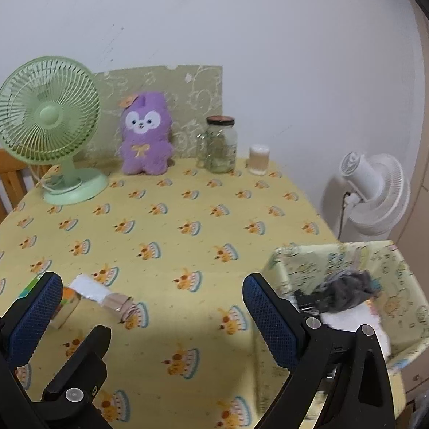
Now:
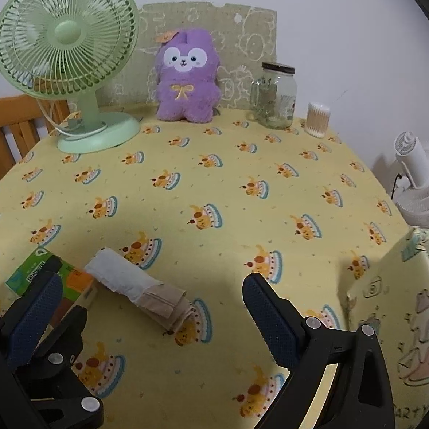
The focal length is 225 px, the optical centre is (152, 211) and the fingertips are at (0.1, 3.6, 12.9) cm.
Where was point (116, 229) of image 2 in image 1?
[89, 262]
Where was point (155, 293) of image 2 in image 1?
[112, 297]
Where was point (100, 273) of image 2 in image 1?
[78, 288]
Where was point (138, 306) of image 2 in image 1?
[103, 305]
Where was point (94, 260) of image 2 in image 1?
[75, 281]
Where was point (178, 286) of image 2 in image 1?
[127, 294]
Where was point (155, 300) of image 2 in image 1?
[112, 301]
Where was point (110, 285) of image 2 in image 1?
[85, 295]
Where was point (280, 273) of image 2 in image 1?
[199, 285]
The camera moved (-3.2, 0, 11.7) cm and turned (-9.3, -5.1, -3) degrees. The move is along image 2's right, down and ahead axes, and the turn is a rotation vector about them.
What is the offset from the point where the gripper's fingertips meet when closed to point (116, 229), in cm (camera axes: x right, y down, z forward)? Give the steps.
Same point in image 1: (89, 262)
Lens distortion: small
Without the rotation = (89, 262) rotated by (9.3, 5.1, 3) degrees = (110, 221)
Shift in y = 221 − 229 = -8 px, too small to triangulate
Depth by eye ≈ 23.6 cm
Right of the camera = (x − centre x) × depth / focal length = (116 − 152) × 23.6 / 225 = -3.8 cm
Down from the camera = (y − centre y) × depth / focal length = (229 − 211) × 23.6 / 225 = 1.9 cm
Offset = (right, down, depth) − fingertips = (-3.8, 1.9, 23.6) − (0.1, 3.6, 12.9) = (-3.9, -1.7, 10.7) cm
If I closed now, would that point be between the fingertips? no
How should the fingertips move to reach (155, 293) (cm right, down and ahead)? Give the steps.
Same point in image 1: (112, 297)
Lens distortion: too large to triangulate
Depth by eye ≈ 15.6 cm
Right of the camera ≈ 0.2 cm
Down from the camera ≈ 5.9 cm
Offset = (right, down, depth) − fingertips = (0.2, 5.9, 15.6) − (0.1, 3.6, 12.9) = (0.1, 2.3, 2.7) cm
If I closed now, would that point be between the fingertips? no
